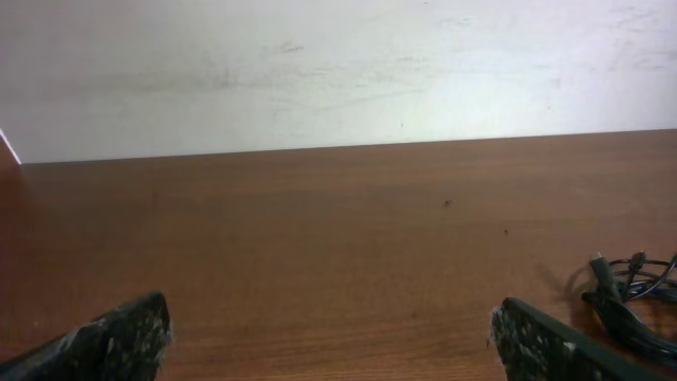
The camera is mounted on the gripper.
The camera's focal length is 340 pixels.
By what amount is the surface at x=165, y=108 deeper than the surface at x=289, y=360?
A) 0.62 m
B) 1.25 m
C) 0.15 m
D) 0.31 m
D) 0.31 m
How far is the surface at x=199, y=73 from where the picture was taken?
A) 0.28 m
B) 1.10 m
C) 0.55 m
C) 0.55 m
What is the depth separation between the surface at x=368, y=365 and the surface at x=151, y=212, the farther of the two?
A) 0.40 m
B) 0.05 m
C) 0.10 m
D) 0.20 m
D) 0.20 m
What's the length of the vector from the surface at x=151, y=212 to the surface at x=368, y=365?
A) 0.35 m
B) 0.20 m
A) 0.35 m
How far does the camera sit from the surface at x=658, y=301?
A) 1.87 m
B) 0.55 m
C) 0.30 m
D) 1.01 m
C) 0.30 m
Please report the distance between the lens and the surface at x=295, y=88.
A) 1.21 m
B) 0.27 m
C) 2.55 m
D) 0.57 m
D) 0.57 m
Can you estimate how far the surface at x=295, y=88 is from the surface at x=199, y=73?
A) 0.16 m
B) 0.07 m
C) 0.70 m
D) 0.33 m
A) 0.16 m
